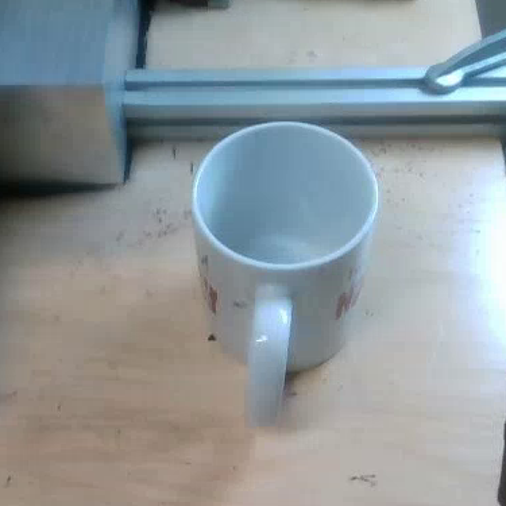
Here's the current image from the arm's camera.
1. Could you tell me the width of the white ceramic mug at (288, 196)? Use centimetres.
7.5 centimetres
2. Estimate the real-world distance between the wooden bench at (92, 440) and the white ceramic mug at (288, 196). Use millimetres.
153 millimetres
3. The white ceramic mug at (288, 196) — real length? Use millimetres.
122 millimetres
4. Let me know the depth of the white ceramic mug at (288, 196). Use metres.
0.410 metres
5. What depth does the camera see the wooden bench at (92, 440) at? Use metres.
0.397 metres
